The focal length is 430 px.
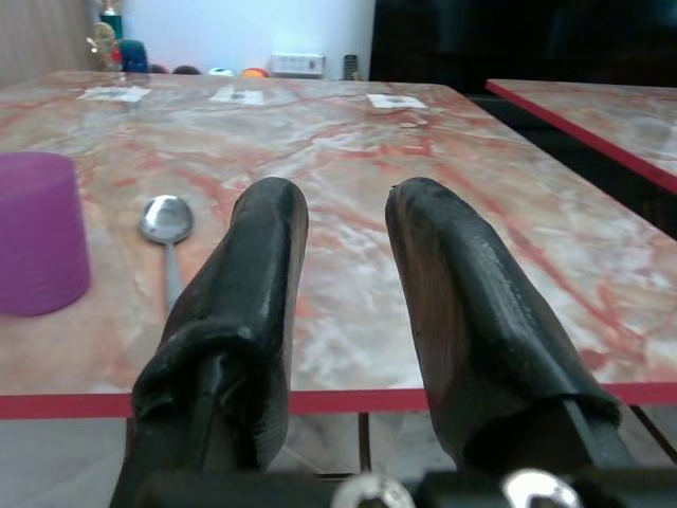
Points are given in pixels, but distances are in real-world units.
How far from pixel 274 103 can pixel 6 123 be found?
0.38m

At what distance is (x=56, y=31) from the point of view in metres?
1.09

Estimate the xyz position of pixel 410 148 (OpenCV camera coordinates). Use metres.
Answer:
(0.097, -0.137, 0.564)

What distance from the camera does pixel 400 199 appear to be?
93 millimetres

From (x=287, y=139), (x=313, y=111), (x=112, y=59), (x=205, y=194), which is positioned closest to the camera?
(x=205, y=194)

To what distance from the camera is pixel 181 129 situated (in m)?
0.58

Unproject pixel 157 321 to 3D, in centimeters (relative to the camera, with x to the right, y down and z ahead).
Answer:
(-10.9, 4.1, 25.7)

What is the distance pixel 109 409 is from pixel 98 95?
0.69 m

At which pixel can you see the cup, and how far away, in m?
(41, 233), 0.229 m

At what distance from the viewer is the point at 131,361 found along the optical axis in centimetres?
23.0

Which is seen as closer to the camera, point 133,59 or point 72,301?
point 72,301

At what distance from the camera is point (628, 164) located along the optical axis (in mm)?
568

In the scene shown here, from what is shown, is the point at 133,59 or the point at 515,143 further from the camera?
the point at 133,59

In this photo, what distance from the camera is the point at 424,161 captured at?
523mm

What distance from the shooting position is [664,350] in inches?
10.26

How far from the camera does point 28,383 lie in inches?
8.45

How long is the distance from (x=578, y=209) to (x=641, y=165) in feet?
0.65

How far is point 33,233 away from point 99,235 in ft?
0.38
